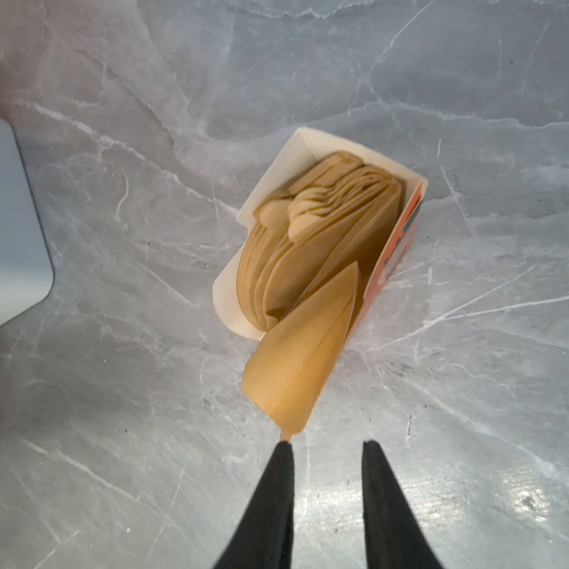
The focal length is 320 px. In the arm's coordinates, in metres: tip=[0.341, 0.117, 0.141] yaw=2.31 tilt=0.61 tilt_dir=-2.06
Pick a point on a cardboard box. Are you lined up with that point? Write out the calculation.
Cardboard box: pixel (310, 145)
Going straight down, the gripper lands at: (371, 373)
Error right in the image ≈ -0.010 m
Error up in the image ≈ 0.100 m
Image right, in the arm's axes = (cos(yaw), sin(yaw)) = (cos(2.31), sin(2.31)) = (-0.674, 0.739)
Image up, in the arm's axes = (-sin(yaw), cos(yaw)) = (-0.739, -0.674)
Move = error right × image right + error up × image up = -0.010 × (-0.674, 0.739) + 0.100 × (-0.739, -0.674) = (-0.067, -0.075) m
Target = tip + move = (0.341, 0.117) + (-0.067, -0.075) = (0.274, 0.042) m
Length of the move = √((-0.067)² + (-0.075)²) = 0.101 m
Lined up (within 0.02 m)? 0.101 ≥ 0.02, so no
